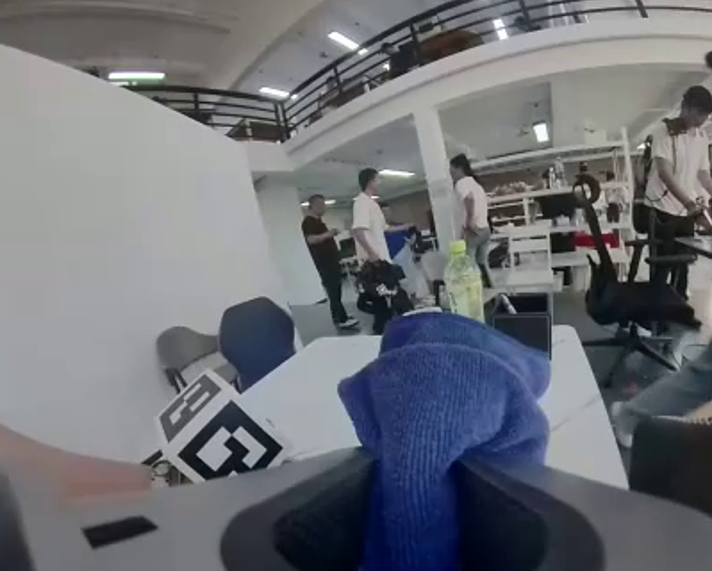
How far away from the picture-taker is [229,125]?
394.8cm

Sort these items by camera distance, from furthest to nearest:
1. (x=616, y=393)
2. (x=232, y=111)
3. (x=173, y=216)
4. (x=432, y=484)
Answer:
(x=232, y=111) > (x=173, y=216) > (x=616, y=393) > (x=432, y=484)

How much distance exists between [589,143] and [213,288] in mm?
3608

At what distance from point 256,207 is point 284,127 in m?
2.919

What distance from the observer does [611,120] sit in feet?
8.723

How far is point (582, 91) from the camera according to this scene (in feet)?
6.956

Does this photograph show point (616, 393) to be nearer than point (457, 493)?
No

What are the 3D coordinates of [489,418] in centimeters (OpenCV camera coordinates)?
(4.3, 4.4, 7.4)

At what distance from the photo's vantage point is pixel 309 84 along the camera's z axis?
3849 mm

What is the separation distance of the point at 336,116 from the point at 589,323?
380.7cm

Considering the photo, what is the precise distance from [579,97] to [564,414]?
3994 mm

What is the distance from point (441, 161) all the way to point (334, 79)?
2.255 metres

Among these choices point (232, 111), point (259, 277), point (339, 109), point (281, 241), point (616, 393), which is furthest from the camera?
point (281, 241)

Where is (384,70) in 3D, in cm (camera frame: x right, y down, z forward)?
(26.7, -305.8, 334.5)

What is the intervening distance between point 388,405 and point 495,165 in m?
3.339

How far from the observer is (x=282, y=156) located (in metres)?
4.262

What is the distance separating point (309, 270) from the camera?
5808mm

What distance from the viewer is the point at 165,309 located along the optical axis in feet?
5.567

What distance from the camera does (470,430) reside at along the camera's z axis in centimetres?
7.4

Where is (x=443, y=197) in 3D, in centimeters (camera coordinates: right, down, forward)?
(97.9, -104.6, 296.0)

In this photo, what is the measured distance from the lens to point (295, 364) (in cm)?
67.4

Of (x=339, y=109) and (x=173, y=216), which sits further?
(x=339, y=109)

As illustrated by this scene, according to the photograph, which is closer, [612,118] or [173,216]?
[173,216]
